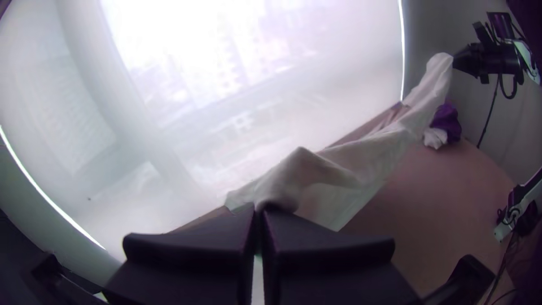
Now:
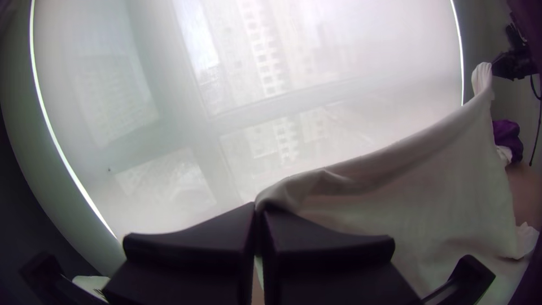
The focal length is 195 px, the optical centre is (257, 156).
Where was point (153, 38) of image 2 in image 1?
[100, 80]
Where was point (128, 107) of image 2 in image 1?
[92, 143]
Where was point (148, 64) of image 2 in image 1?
[101, 104]
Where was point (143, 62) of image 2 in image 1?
[96, 104]
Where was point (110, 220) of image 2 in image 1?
[98, 236]
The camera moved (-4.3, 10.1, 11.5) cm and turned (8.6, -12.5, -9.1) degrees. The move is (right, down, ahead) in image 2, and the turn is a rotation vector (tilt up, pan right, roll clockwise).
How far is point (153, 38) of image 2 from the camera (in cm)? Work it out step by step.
Match in image 1: (100, 80)
Lens distortion: too large to triangulate
Estimated depth ≈ 39.0 cm
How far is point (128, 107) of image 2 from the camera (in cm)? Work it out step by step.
Match in image 1: (92, 143)
Lens distortion: too large to triangulate
Estimated depth ≈ 44.8 cm
